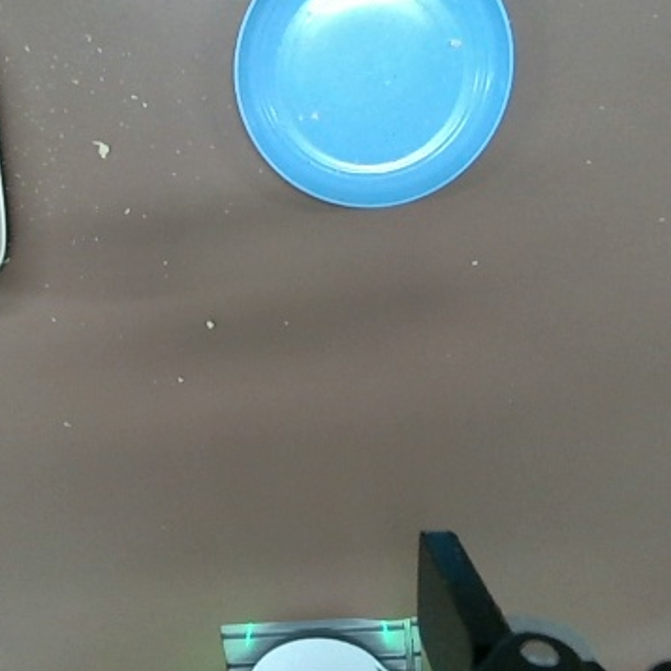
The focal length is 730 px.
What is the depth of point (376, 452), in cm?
64.4
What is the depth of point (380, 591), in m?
0.692
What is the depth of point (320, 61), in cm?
53.5
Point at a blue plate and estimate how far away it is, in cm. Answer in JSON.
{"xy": [373, 61], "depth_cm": 53.4}
